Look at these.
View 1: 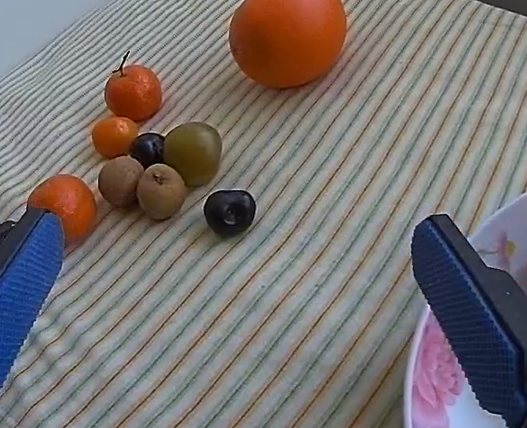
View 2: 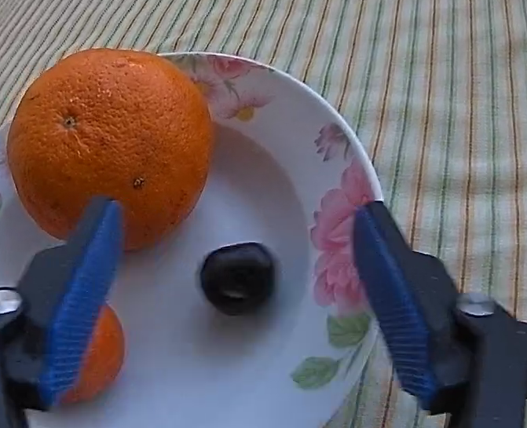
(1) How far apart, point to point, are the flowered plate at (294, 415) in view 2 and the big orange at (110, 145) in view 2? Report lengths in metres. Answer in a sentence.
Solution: The Euclidean distance from the flowered plate at (294, 415) in view 2 to the big orange at (110, 145) in view 2 measures 0.092m.
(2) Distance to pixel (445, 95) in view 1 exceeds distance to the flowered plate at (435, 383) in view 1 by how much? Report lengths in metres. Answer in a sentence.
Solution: From the camera, pixel (445, 95) in view 1 is more distant than the flowered plate at (435, 383) in view 1 by 0.106m.
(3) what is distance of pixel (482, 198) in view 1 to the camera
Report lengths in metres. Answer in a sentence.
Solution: Measured from the camera, pixel (482, 198) in view 1 is 0.221m away.
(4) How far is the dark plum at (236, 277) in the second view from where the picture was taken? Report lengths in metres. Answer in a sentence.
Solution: The dark plum at (236, 277) in the second view is at a depth of 0.146m.
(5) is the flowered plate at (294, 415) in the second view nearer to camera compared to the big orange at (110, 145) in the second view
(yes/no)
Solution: Yes.
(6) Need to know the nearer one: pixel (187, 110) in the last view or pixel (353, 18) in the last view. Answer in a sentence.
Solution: Between pixel (353, 18) in the last view and pixel (187, 110) in the last view, the nearer to the camera turns out to be pixel (187, 110) in the last view.
